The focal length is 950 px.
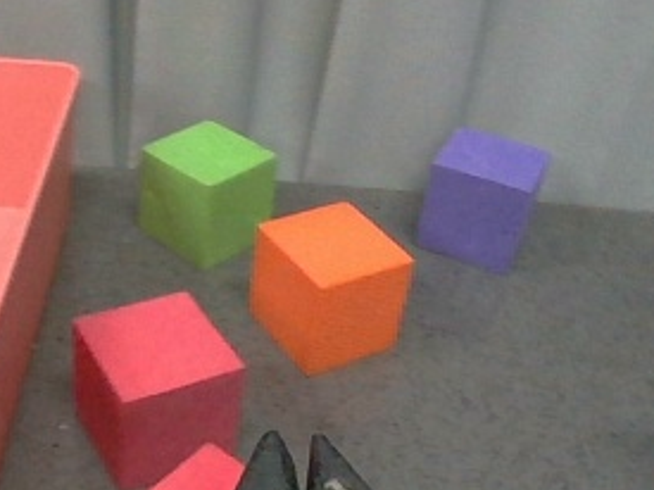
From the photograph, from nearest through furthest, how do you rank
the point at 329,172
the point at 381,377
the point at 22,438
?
the point at 22,438 → the point at 381,377 → the point at 329,172

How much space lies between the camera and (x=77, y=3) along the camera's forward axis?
23.75 inches

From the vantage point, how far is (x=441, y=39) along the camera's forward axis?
2.058 ft

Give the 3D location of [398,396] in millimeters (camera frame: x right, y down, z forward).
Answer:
(36, 79, 503)

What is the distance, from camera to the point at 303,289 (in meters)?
0.489

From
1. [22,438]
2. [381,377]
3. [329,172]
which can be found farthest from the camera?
[329,172]

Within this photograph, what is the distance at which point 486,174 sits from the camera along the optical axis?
0.588 m

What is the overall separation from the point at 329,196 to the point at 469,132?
105 mm

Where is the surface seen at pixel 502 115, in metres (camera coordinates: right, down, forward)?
(0.117, -0.087, 0.674)

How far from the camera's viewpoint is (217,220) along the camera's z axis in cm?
56.4

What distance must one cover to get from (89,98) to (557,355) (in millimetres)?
344

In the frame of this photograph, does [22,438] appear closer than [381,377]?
Yes

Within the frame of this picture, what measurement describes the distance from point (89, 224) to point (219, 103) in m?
0.124

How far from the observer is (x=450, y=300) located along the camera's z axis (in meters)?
0.584

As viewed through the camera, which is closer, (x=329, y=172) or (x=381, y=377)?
(x=381, y=377)

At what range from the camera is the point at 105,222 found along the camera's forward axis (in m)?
0.606

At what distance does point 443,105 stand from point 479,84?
31 millimetres

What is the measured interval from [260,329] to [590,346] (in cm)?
19.1

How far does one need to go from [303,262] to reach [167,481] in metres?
0.165

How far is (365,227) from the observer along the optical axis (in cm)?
52.5

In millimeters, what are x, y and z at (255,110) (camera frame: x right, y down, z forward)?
(-51, -93, 669)

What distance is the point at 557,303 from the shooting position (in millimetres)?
598
